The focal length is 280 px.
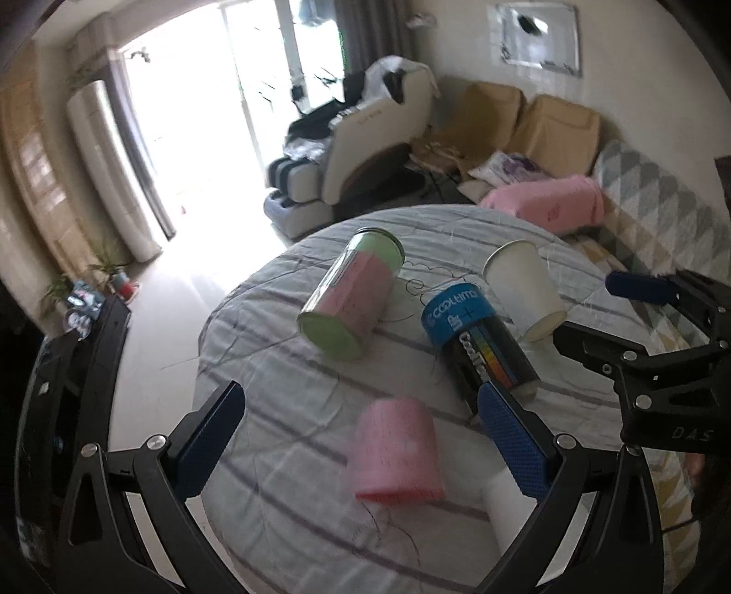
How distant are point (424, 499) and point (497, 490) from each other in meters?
0.052

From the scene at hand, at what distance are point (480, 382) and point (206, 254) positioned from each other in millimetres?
2079

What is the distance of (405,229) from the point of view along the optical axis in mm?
403

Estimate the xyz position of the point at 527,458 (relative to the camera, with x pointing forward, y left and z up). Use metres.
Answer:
(0.064, -0.051, -0.048)

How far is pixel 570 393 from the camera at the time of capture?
19.9 cm

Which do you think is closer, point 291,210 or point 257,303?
point 257,303

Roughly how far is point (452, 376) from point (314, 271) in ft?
0.731

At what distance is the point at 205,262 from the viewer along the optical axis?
1762mm

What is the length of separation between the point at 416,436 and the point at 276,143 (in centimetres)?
281.3

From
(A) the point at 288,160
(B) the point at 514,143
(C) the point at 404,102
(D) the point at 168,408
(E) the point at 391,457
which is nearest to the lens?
(E) the point at 391,457

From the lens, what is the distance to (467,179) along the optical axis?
1257 mm

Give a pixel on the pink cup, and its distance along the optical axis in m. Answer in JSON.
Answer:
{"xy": [396, 453], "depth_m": 0.149}

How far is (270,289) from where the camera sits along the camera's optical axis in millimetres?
346

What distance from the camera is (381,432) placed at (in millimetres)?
163

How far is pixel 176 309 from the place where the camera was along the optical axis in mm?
1461

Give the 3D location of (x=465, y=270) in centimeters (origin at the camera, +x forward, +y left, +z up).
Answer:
(33.0, -13.1, 3.8)

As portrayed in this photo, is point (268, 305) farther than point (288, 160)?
No

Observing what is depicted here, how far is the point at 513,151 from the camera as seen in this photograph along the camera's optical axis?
1.251 meters
